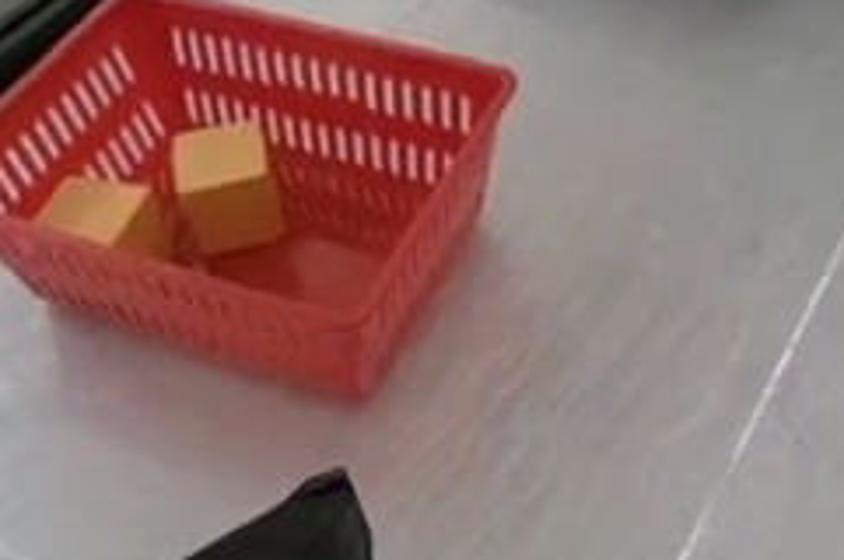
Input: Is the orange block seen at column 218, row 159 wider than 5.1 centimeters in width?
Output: No.
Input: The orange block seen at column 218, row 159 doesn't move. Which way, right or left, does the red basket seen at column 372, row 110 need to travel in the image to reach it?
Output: Left.
